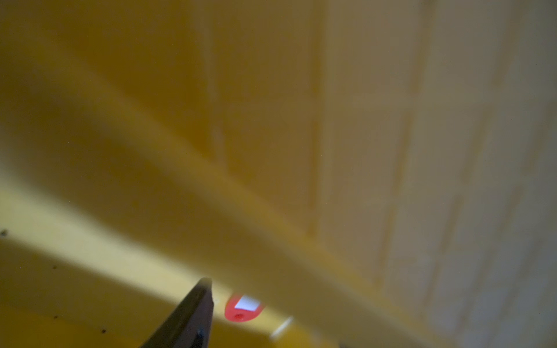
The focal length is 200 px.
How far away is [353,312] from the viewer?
75 mm

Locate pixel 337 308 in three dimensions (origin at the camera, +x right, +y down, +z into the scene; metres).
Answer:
(0.037, 0.070, 0.109)

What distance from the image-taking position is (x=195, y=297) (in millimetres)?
80

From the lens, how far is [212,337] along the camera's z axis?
131 millimetres

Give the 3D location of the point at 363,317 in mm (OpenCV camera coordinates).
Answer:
(32, 46, 68)

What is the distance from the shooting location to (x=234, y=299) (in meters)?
0.124

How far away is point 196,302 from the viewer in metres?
0.078

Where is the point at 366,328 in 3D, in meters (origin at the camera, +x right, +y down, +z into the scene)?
(0.032, 0.047, 0.065)

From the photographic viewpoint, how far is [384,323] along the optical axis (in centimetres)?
12.7

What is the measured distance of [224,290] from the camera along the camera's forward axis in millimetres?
105

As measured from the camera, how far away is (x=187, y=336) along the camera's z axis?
0.071m

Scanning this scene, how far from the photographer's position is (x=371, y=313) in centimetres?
11.8

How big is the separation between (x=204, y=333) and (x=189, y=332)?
17 mm
